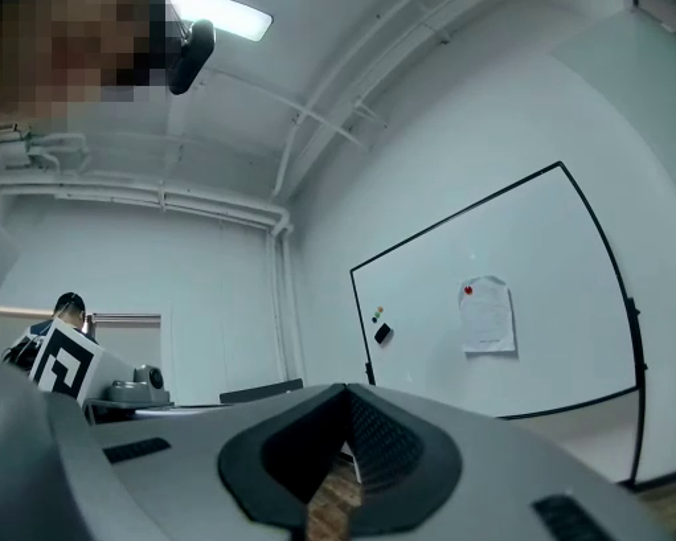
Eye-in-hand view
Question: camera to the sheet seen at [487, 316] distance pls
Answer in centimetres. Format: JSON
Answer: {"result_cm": 63.5}

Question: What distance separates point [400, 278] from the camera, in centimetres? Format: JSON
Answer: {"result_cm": 93.7}

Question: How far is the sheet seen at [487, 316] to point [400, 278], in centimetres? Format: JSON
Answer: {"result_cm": 42.3}

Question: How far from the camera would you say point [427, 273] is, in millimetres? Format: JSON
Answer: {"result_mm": 837}

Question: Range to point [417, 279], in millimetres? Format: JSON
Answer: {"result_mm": 871}

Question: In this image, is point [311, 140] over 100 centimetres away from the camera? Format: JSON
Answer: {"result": true}

